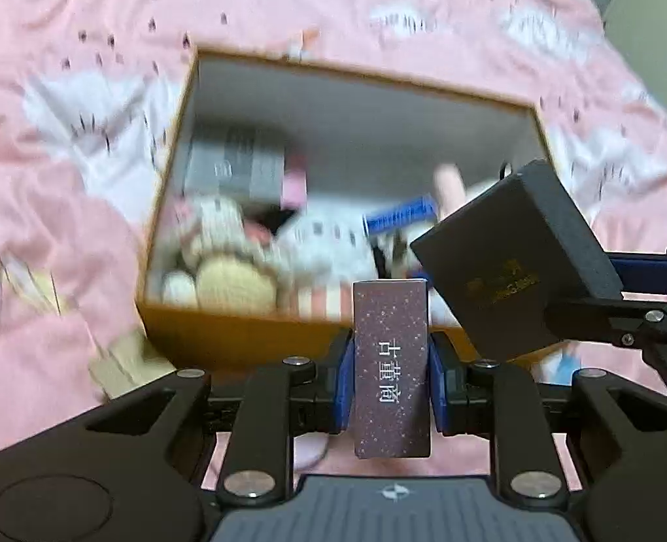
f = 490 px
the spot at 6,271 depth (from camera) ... 11.5 inches
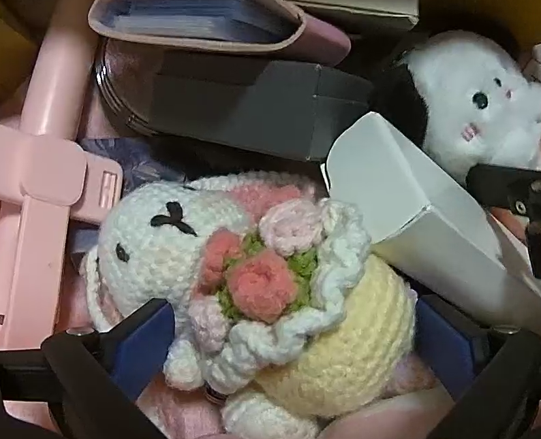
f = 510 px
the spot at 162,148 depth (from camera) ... 8.5 inches
